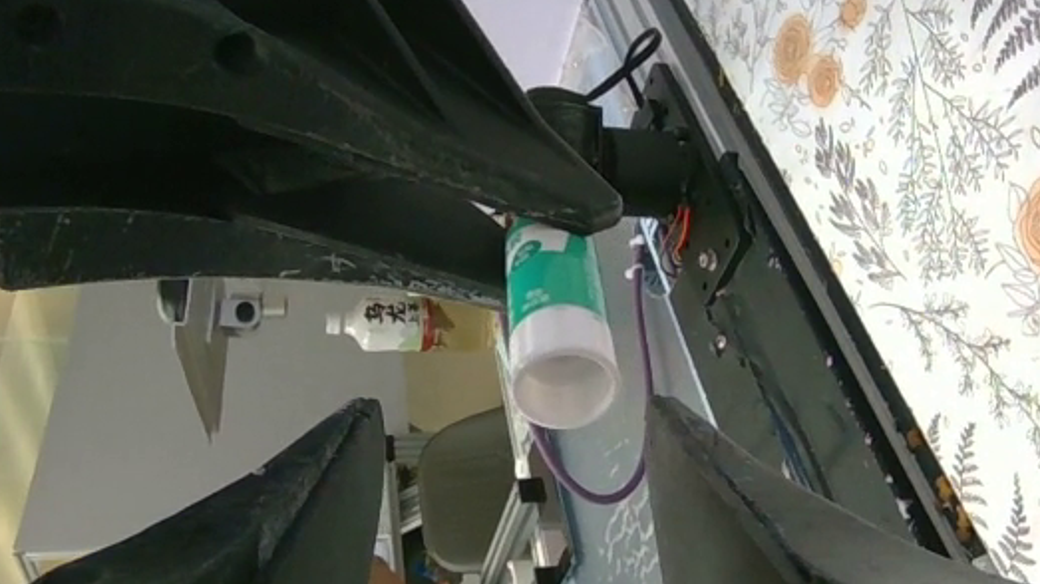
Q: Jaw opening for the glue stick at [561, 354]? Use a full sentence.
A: Side to side, the width of the glue stick at [561, 354] is about 0.7 inches.
